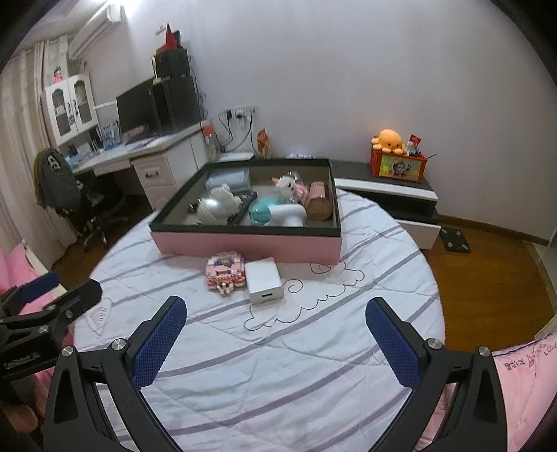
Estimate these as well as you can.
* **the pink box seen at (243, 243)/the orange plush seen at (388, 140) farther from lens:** orange plush
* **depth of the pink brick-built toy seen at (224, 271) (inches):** 10.1
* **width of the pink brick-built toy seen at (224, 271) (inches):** 2.0
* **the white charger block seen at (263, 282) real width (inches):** 1.6
